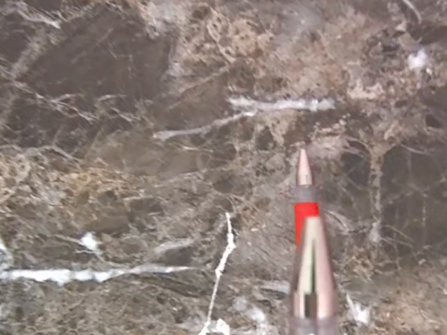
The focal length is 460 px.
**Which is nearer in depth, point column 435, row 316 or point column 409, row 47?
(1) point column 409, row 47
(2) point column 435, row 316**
2

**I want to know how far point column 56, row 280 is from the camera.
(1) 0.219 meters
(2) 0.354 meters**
1

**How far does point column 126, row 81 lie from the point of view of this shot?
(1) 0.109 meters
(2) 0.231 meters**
2

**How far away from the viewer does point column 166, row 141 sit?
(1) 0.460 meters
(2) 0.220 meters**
2

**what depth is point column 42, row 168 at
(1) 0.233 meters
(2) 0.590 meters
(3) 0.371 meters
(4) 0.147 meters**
1

